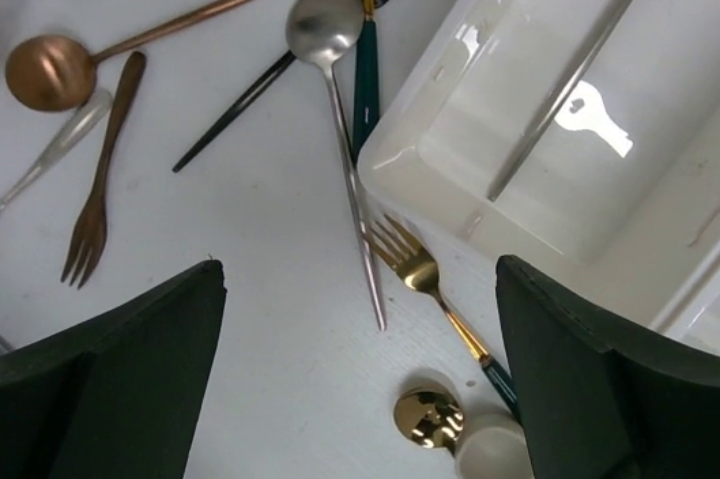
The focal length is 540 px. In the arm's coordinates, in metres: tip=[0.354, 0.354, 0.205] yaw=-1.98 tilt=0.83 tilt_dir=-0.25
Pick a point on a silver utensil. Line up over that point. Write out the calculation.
Silver utensil: pixel (607, 19)
Going straight down, the gripper lands at: (421, 214)
Offset right in the image ~ 0.102 m
Offset up in the image ~ 0.105 m
Image right, in the arm's axes = (cos(yaw), sin(yaw)) = (cos(-1.98), sin(-1.98)) = (-0.398, -0.917)
Image up, in the arm's axes = (-sin(yaw), cos(yaw)) = (0.917, -0.398)
Move = offset right * image right + offset up * image up = 0.102 * (-0.398, -0.917) + 0.105 * (0.917, -0.398) = (0.056, -0.135) m
Goal = tip + move = (0.354, 0.354) + (0.056, -0.135) = (0.410, 0.219) m
Distance to move = sqrt(0.056**2 + (-0.135)**2) = 0.146 m
Lined up already (within 0.02 m)? 0.146 >= 0.02, so no
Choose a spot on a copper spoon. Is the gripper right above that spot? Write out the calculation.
Copper spoon: pixel (42, 71)
Going straight down, the gripper lands at: (421, 214)
Offset right in the image ~ -0.233 m
Offset up in the image ~ 0.091 m
Image right, in the arm's axes = (cos(yaw), sin(yaw)) = (cos(-1.98), sin(-1.98)) = (-0.398, -0.917)
Image up, in the arm's axes = (-sin(yaw), cos(yaw)) = (0.917, -0.398)
Move = offset right * image right + offset up * image up = -0.233 * (-0.398, -0.917) + 0.091 * (0.917, -0.398) = (0.176, 0.177) m
Goal = tip + move = (0.354, 0.354) + (0.176, 0.177) = (0.530, 0.531) m
Distance to move = sqrt(0.176**2 + 0.177**2) = 0.250 m
Lined up (within 0.02 m)? 0.250 >= 0.02, so no
